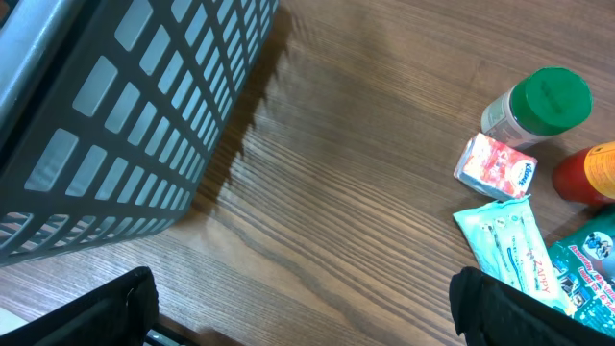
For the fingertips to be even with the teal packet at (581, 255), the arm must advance 19.0 cm.
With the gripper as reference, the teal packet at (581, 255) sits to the right.
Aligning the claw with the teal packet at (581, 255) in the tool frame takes 29.5 cm right and 15.3 cm down.
